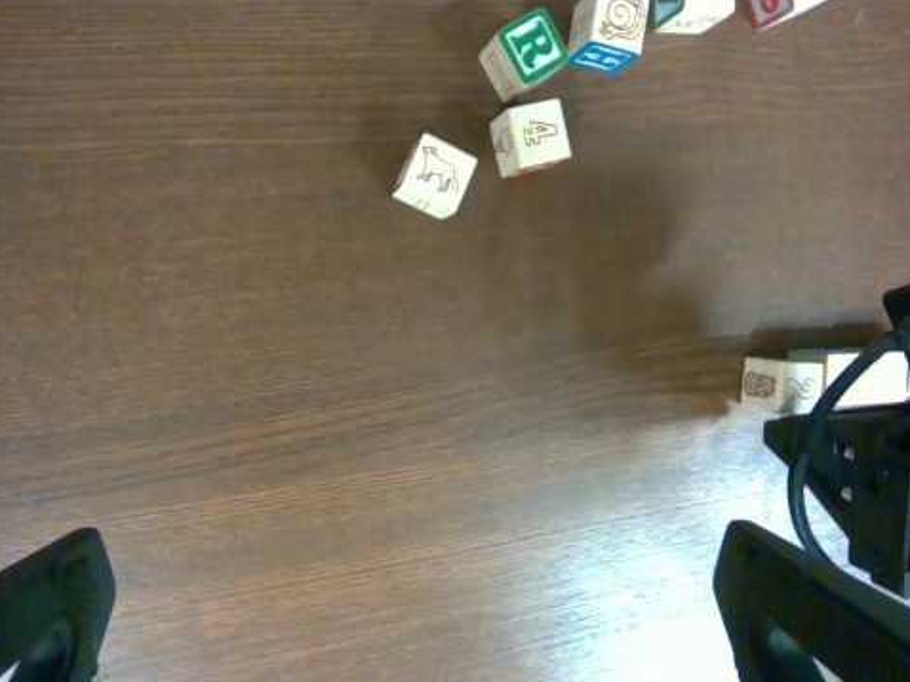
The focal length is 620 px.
Q1. To crop this photo so the block seen at x=436, y=174 is cut out but the plain pale cube seen at x=680, y=25 stays in, which side should be trimmed: left or right?
A1. left

Q2. Looking from the camera, should the label 'the plain pale cube seen at x=680, y=25 is on the right of the block seen at x=436, y=174' be rejected?
A2. no

